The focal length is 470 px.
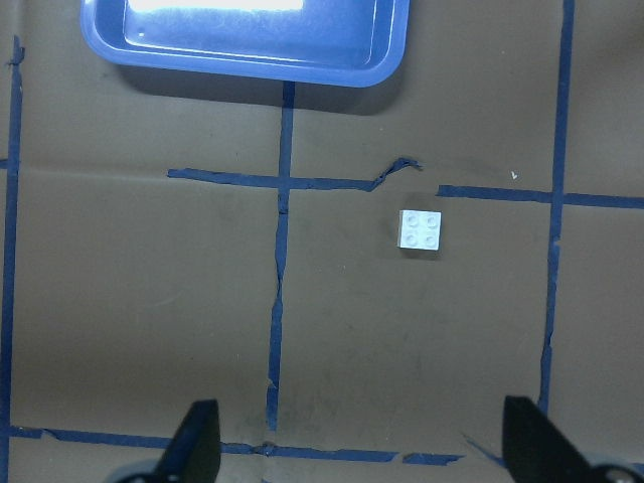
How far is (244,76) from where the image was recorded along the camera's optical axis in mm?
406

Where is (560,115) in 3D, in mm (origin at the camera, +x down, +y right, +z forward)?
(-110, 206, 406)

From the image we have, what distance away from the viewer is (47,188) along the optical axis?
41.2 centimetres

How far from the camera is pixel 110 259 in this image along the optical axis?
1.355 feet

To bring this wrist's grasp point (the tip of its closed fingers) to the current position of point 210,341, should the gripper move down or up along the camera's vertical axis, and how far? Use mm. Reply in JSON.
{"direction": "down", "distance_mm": 31}

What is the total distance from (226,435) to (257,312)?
0.372 feet

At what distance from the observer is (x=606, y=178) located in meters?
0.407

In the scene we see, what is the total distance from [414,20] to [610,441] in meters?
0.410

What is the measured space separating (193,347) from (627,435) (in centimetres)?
39.4

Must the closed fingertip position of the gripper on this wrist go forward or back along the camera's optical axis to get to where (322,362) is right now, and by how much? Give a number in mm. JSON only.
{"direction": "forward", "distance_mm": 254}

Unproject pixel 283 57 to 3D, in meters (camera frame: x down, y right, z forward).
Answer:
(-0.159, -0.035, 0.405)

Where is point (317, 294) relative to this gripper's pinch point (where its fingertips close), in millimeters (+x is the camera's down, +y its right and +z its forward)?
(-11, -18, 252)

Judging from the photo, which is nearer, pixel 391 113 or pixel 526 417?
pixel 526 417

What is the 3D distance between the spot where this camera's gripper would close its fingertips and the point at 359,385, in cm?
26.5

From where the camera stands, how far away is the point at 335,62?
40.4 cm

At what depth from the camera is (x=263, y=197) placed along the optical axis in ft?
1.346

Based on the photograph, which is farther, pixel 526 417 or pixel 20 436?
pixel 20 436

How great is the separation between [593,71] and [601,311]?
0.686 feet

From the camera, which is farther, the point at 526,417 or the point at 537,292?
the point at 537,292

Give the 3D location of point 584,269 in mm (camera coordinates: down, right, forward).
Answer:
(24, 228, 410)

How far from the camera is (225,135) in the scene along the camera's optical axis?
1.340ft

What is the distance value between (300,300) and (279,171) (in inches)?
4.51

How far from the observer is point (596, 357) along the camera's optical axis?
412mm

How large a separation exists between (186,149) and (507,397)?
35.7 centimetres

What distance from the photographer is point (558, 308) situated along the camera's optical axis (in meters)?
0.411
